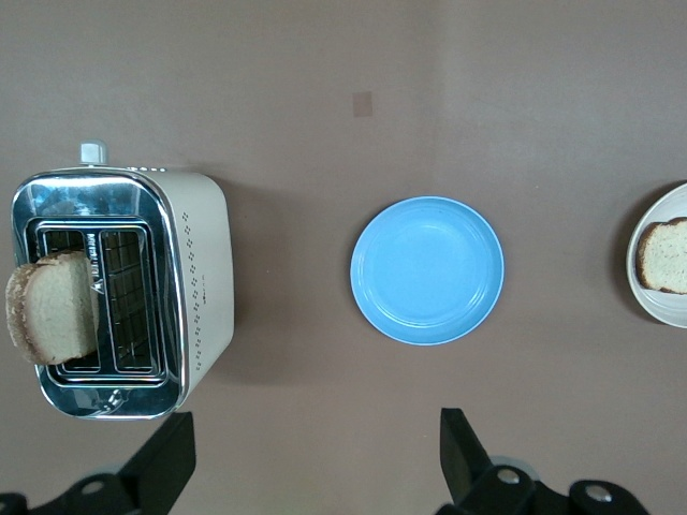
Camera-to-point at <208, 86> range? Measure in cm.
Answer:
52.1 cm
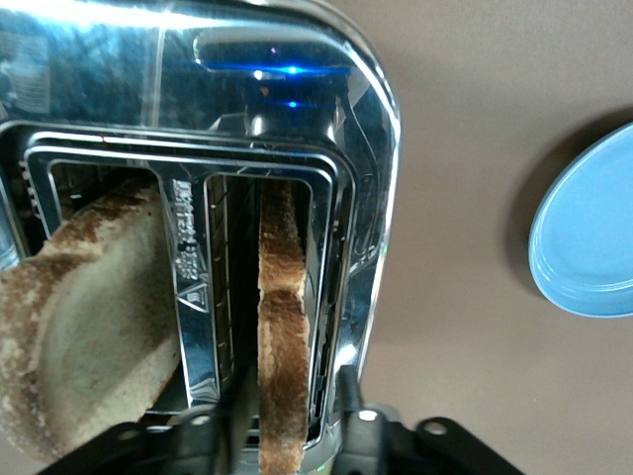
Camera-to-point at <296, 24> range? Measure in cm.
Answer:
10.6 cm
